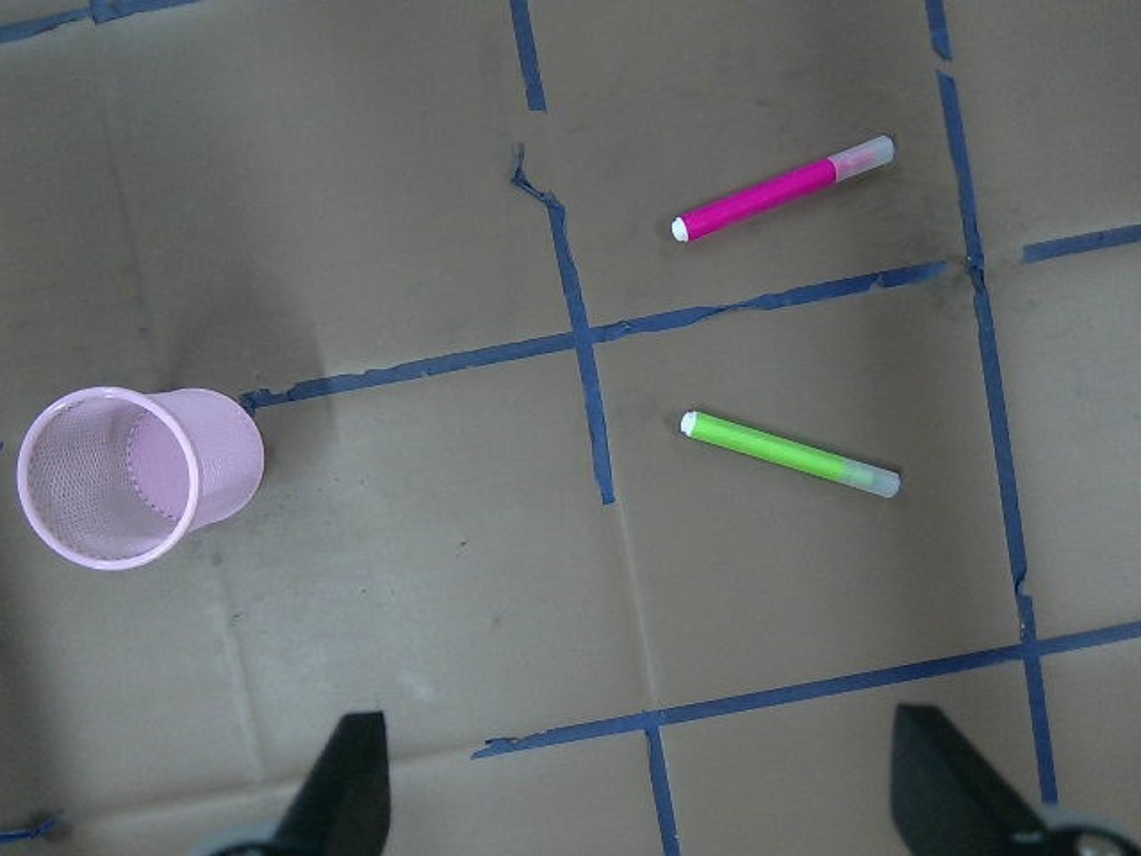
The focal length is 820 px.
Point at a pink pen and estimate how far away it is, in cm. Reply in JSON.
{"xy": [738, 205], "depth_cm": 47.7}
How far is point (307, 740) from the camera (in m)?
0.514
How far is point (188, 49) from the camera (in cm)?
48.2
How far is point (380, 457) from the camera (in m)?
0.500
